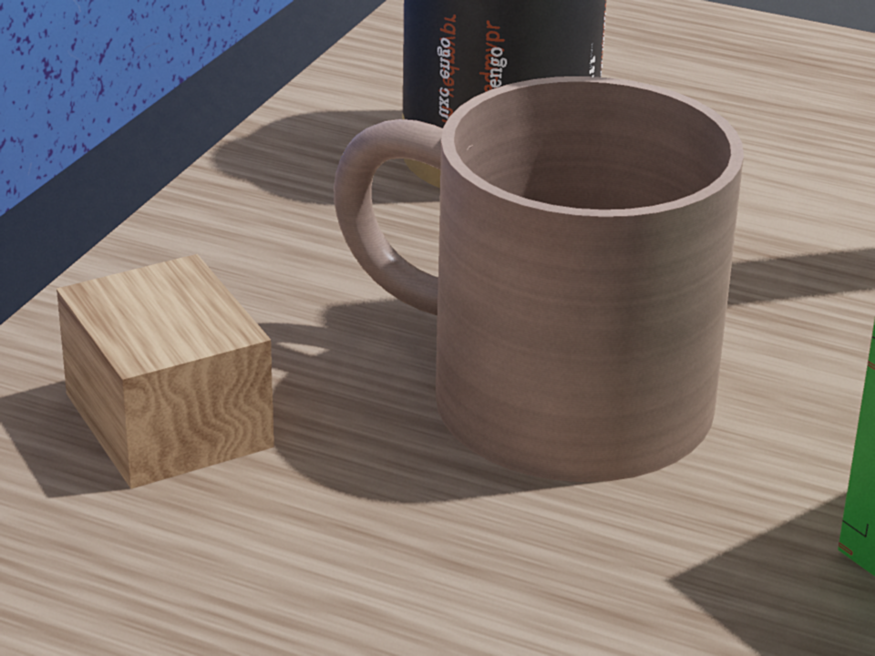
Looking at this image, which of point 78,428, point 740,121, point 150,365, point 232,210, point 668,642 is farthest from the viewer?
point 740,121

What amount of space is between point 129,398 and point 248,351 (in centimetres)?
3.1

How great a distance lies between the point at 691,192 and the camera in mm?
530

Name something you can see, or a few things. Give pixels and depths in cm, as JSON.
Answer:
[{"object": "block", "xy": [166, 369], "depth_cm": 49.2}]

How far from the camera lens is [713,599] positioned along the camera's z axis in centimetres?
47.4

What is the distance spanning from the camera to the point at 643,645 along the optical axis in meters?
0.460

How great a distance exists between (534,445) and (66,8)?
555 millimetres

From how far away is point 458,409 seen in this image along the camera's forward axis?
0.520 m

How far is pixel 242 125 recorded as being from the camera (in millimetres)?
671

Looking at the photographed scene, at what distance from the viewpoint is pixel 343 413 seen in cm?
53.4

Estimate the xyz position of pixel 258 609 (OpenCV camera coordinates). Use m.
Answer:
(-0.041, 0.064, 0.468)

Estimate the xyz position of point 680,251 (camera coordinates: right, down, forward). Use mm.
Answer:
(57, -18, 482)

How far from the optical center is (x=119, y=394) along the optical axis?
0.493 meters

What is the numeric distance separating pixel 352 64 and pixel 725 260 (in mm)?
245

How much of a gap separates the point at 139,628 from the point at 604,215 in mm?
141

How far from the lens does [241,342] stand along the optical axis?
0.502m

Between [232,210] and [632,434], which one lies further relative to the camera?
[232,210]

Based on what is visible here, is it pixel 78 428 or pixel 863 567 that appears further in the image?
pixel 78 428
